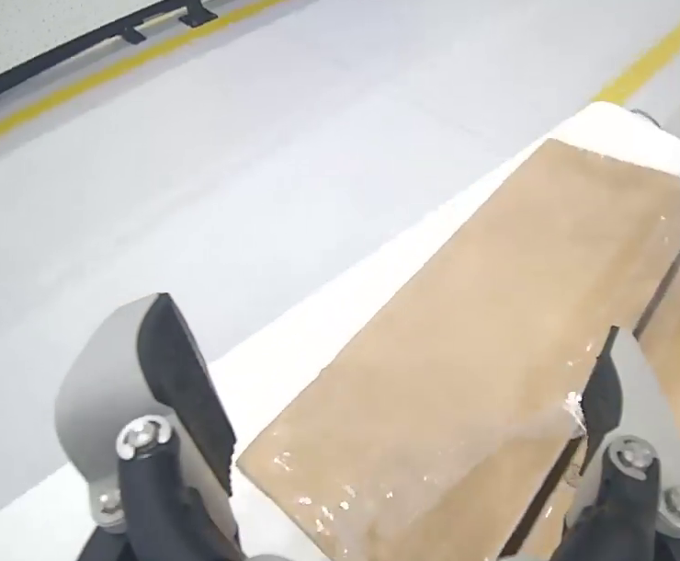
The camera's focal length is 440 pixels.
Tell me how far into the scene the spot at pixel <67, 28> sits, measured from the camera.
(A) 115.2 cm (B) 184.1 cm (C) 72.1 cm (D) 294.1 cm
(B)
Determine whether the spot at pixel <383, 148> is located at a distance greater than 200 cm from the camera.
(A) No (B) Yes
(A)
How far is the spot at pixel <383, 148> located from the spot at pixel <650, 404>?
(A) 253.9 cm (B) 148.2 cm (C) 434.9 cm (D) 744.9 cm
(B)
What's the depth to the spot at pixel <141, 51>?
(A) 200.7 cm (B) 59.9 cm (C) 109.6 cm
(A)
